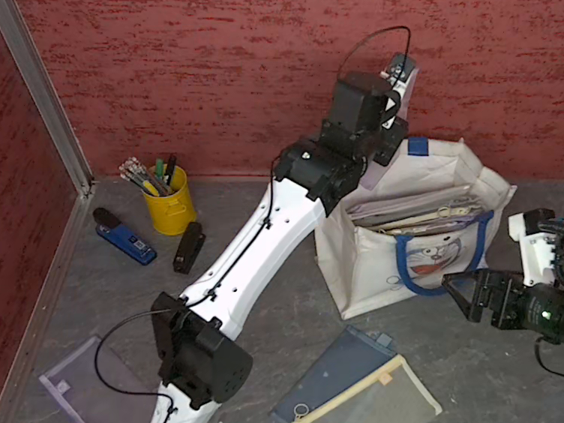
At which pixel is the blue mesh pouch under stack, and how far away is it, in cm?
(354, 353), 96.1 cm
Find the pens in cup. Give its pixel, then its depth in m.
(155, 181), 1.048 m
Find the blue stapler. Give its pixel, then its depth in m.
(108, 226), 1.091 m
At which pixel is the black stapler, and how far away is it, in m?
(194, 237), 1.102 m
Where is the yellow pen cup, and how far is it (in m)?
(172, 213), 1.075 m
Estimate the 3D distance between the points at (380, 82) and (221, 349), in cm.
35.4
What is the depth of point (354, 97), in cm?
60.8
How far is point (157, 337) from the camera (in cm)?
59.1
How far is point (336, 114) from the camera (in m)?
0.630
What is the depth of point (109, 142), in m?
1.187
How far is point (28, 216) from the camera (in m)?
1.051
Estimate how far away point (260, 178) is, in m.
1.262
